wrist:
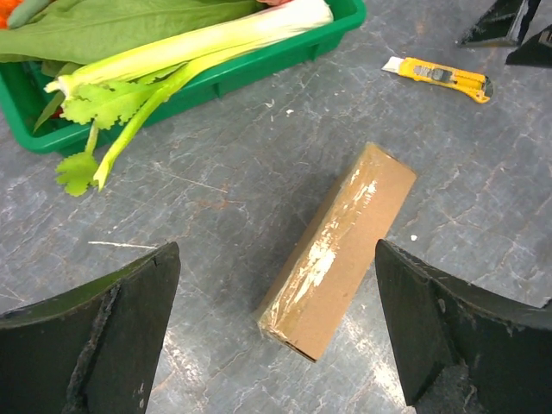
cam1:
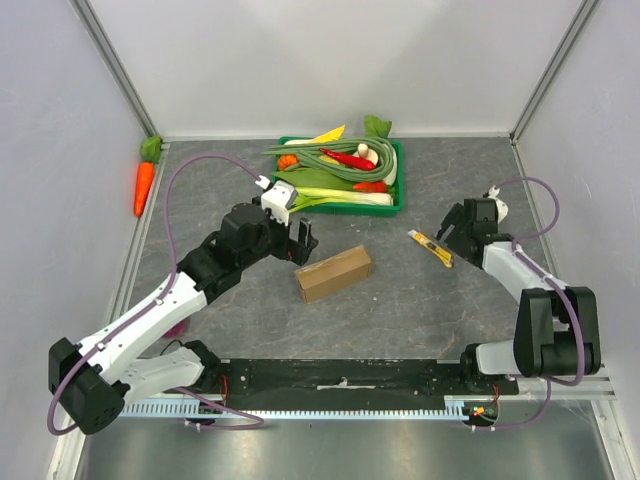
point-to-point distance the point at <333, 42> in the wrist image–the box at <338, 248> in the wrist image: 27 cm
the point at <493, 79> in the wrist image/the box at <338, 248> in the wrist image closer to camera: the box at <338, 248> in the wrist image
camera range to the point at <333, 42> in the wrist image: 40 cm
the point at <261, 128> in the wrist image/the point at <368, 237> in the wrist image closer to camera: the point at <368, 237> in the wrist image
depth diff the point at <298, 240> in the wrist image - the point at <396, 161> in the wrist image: 7 cm
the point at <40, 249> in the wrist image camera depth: 32 cm
